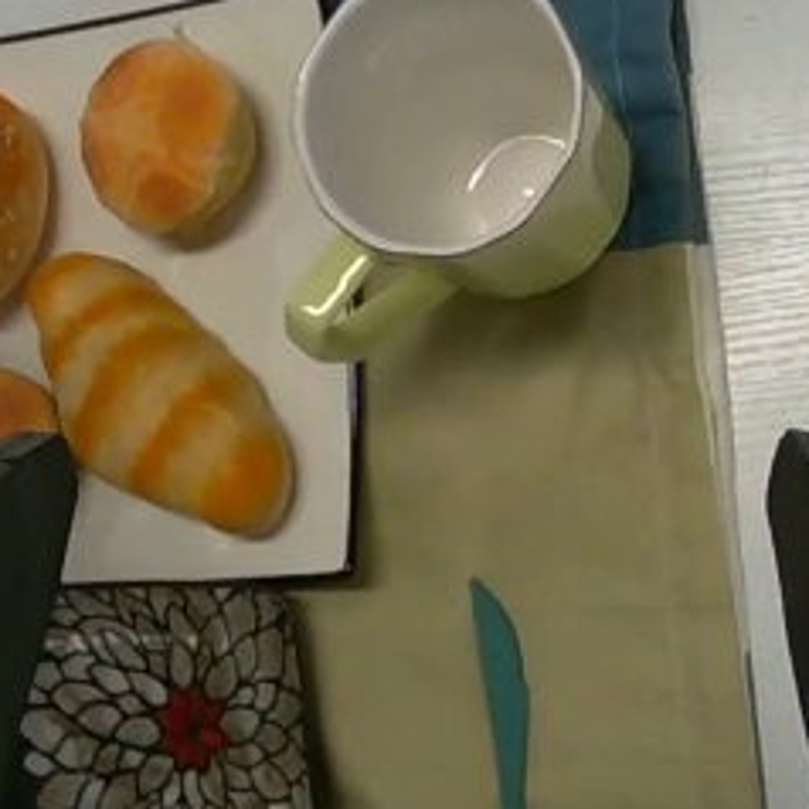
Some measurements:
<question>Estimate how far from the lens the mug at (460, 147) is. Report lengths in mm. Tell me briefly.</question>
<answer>From the viewpoint of this photo, the mug at (460, 147) is 441 mm away.</answer>
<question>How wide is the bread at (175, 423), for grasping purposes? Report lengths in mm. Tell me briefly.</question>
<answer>The width of the bread at (175, 423) is 62 mm.</answer>
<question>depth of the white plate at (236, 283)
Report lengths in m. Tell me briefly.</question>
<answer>The camera is separated from the white plate at (236, 283) by 0.479 m.</answer>
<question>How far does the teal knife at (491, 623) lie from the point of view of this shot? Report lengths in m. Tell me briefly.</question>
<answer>The teal knife at (491, 623) is at a depth of 0.440 m.</answer>
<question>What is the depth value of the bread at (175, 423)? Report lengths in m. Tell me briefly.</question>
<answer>From the viewpoint of this photo, the bread at (175, 423) is 0.442 m away.</answer>
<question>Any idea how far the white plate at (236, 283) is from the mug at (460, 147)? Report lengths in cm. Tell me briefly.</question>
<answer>The distance separating the white plate at (236, 283) and the mug at (460, 147) is roughly 10.0 cm.</answer>
